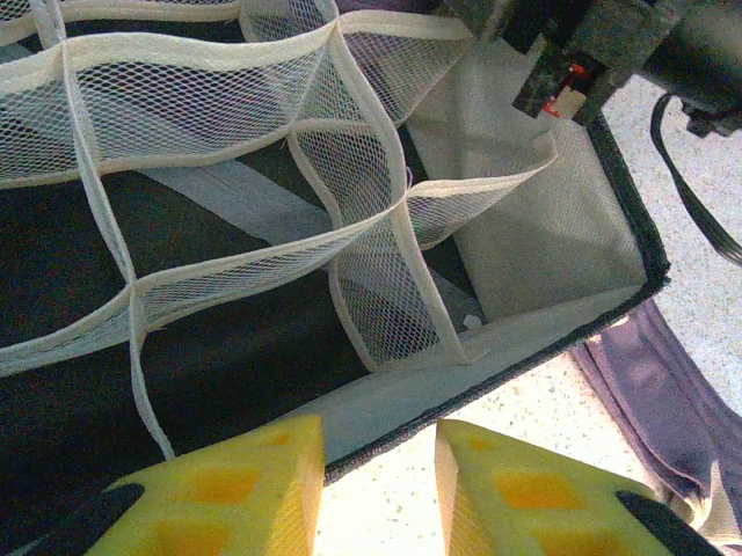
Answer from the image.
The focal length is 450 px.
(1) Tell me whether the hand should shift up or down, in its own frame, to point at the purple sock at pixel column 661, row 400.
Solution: Shift down.
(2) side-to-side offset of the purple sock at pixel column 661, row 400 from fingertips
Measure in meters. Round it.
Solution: That's 0.18 meters to the right.
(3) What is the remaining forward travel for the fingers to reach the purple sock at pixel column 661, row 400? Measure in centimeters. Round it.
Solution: Approx. 15 centimeters.
